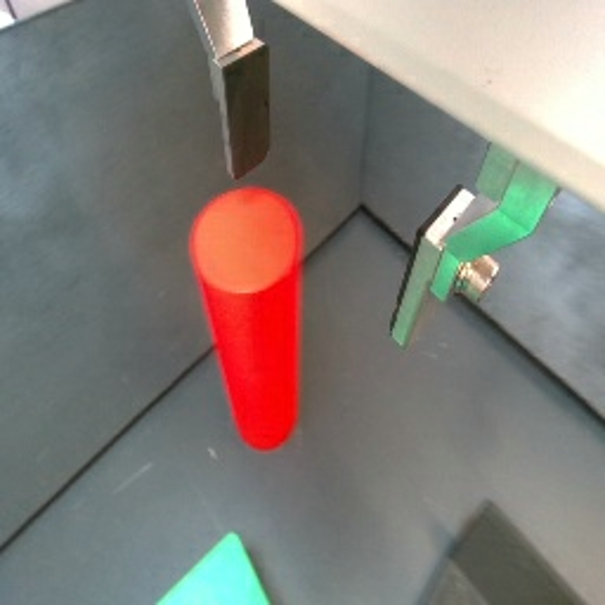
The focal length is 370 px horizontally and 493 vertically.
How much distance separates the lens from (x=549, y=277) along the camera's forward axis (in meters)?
0.298

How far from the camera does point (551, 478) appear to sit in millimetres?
270

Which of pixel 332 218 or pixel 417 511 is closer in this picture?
pixel 417 511

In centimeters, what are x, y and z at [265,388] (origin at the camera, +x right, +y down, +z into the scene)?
(-1.7, 3.6, 21.5)

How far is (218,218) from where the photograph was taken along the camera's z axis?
0.177 m

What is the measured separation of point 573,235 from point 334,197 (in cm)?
20.0

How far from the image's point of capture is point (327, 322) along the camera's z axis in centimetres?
32.9

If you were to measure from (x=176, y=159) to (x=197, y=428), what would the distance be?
0.157 m

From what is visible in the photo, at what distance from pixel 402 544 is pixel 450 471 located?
0.182 ft

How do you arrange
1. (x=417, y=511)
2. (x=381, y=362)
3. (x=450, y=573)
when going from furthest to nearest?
(x=381, y=362) > (x=417, y=511) > (x=450, y=573)

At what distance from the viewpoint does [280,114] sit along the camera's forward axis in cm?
32.1

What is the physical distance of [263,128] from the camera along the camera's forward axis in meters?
0.174

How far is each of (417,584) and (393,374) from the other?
0.380 feet

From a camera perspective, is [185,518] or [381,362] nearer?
[185,518]

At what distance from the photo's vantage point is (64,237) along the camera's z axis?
25.1 centimetres

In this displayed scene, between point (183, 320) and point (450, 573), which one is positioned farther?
point (183, 320)

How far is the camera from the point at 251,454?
277 millimetres

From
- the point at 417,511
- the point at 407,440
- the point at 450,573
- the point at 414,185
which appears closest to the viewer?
the point at 450,573

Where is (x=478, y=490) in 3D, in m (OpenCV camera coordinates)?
(0.133, 0.101, 0.266)

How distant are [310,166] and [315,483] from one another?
208 millimetres

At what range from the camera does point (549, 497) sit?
0.264m

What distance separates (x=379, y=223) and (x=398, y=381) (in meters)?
0.135

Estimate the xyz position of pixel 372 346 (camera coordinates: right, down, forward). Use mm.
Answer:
(66, 26, 319)
